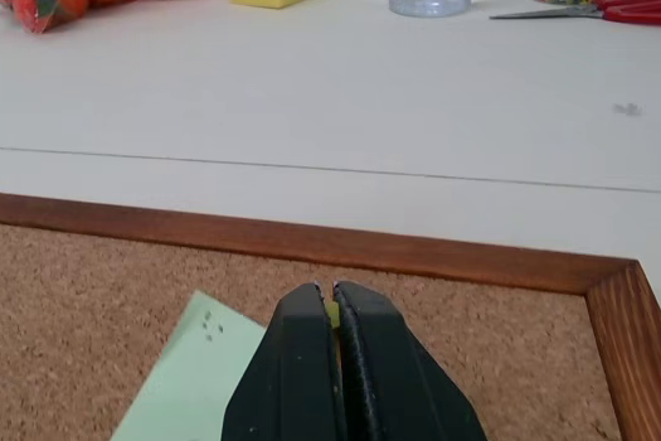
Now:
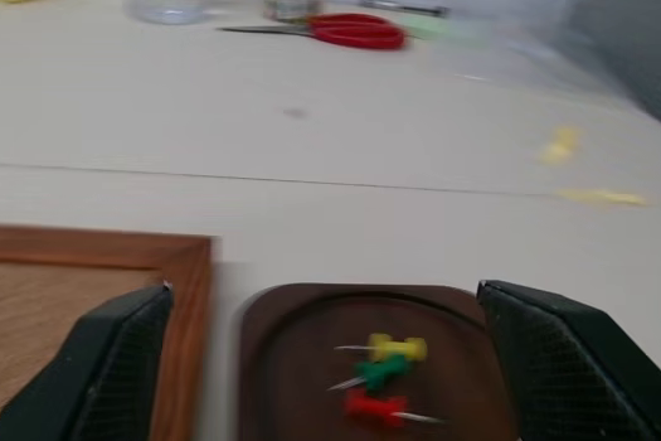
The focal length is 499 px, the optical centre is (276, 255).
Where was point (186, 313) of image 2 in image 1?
[654, 351]
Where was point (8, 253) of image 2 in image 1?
[419, 266]
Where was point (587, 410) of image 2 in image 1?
on the gripper
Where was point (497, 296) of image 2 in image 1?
on the gripper
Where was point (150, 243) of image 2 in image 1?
[567, 264]
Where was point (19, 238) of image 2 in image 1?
[423, 250]
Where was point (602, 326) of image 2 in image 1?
on the gripper
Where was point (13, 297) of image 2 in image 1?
[445, 314]
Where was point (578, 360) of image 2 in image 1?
on the gripper
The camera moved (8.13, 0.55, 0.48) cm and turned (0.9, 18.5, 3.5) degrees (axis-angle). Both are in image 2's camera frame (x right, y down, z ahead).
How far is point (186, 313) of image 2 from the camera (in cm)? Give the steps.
In image 1: (654, 351)
Lens distortion: small
With the camera's turn undone = (654, 351) rotated by (-0.9, -18.5, -3.5) degrees = (449, 328)
Disparity in x = 449 − 186 = 263 px
Pixels from centre = 449 − 276 = 173 px
Depth = (focal length × move right − pixels from centre × move ahead) ÷ disparity = (499 × 8.13 − 173 × 0.48) ÷ 263 = (4056.87 − 83.04) ÷ 263 = 3973.83 ÷ 263 = 15.1 cm
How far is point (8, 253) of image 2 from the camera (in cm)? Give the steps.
In image 1: (419, 266)
Lens distortion: small
With the camera's turn undone = (419, 266) rotated by (-0.9, -18.5, -3.5) degrees = (255, 270)
Disparity in x = 255 − 8 = 247 px
Pixels from centre = 255 − 276 = -21 px
Depth = (focal length × move right − pixels from centre × move ahead) ÷ disparity = (499 × 8.13 − (-21) × 0.48) ÷ 247 = (4056.87 − (-10.08)) ÷ 247 = 4066.95 ÷ 247 = 16.5 cm
